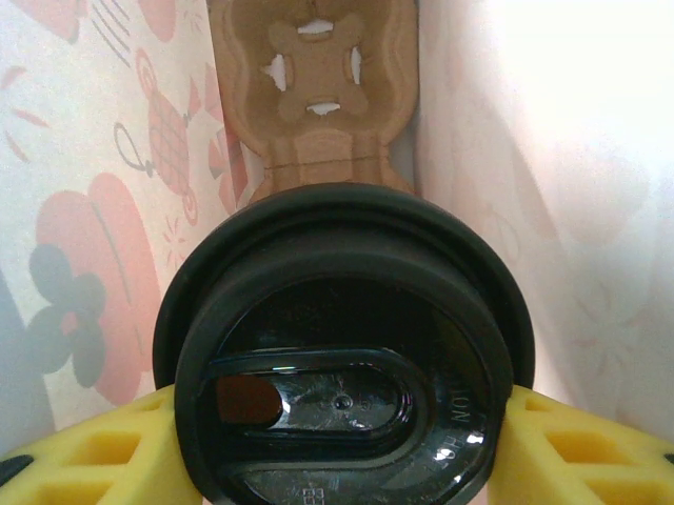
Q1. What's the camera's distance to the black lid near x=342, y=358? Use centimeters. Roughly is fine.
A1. 8

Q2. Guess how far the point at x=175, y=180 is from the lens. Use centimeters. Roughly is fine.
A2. 15

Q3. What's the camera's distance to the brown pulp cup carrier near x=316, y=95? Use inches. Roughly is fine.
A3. 10

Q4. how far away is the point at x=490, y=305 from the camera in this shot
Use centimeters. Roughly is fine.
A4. 9

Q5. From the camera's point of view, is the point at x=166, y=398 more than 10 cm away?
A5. Nope

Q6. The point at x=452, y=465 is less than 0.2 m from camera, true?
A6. Yep

